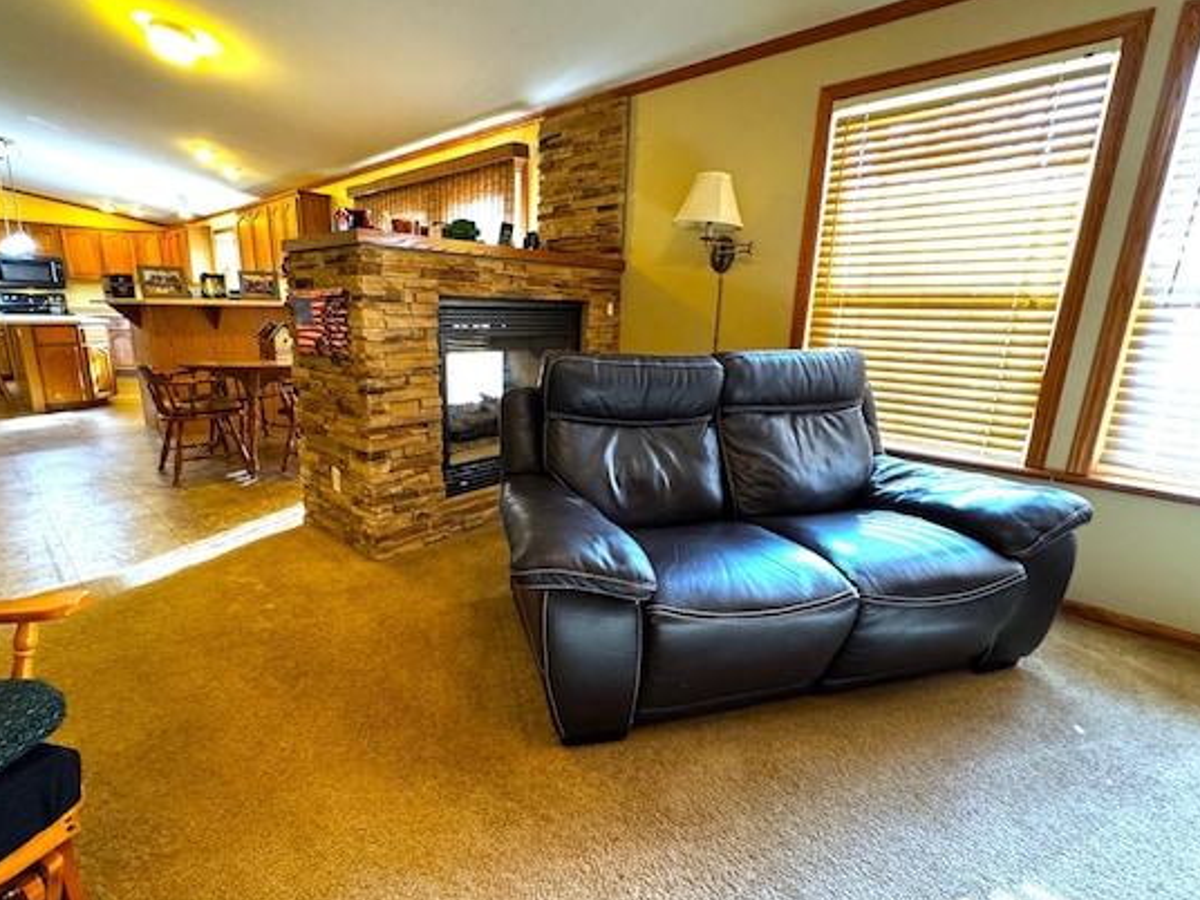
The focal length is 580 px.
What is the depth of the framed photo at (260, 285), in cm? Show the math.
Edge pixels: (239, 285), (281, 286)
Actual span ≈ 37.6 cm
Span in pixels = √((281 − 239)² + (286 − 285)²) = 42 px
Distance = focal length × actual span ÷ span in pixels = 580 × 37.6 ÷ 42 = 519.2 cm
